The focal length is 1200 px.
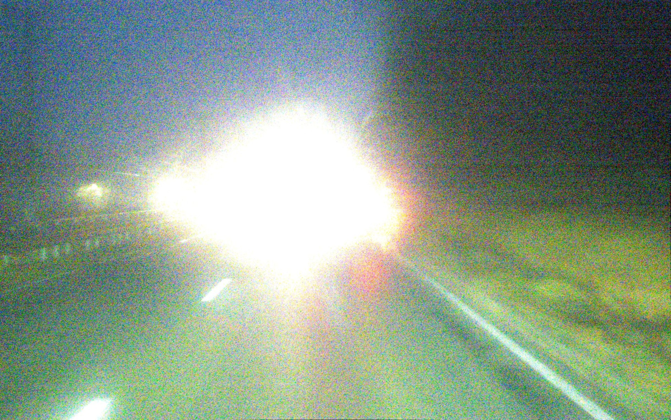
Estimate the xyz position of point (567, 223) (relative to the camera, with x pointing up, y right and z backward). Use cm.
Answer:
(-35, 484, -2480)

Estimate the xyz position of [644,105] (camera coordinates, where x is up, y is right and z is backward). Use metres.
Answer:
(2.27, 7.15, -27.51)

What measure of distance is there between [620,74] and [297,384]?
21.1m

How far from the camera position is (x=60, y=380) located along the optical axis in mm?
9518

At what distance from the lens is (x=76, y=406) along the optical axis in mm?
8421

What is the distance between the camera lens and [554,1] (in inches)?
1296

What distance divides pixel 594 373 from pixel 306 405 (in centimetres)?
278

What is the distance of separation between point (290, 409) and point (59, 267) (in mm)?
17126

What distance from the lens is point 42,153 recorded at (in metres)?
33.4

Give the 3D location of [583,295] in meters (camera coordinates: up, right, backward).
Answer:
(-1.11, 3.13, -14.96)

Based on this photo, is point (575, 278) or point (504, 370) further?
point (575, 278)

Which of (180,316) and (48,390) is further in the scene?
(180,316)

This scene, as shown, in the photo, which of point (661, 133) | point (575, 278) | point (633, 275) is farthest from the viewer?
point (661, 133)

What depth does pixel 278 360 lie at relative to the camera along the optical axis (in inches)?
417

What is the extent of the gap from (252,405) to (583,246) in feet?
39.5

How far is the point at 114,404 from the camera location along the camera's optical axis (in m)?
8.38

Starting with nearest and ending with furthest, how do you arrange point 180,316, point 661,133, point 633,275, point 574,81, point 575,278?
point 180,316 → point 633,275 → point 575,278 → point 661,133 → point 574,81

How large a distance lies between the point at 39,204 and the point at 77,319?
762 inches

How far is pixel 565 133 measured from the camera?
1345 inches

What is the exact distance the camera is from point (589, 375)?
9.98 meters

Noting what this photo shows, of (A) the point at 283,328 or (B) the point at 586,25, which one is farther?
(B) the point at 586,25

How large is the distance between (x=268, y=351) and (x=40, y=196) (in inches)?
919

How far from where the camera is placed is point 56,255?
2721 cm
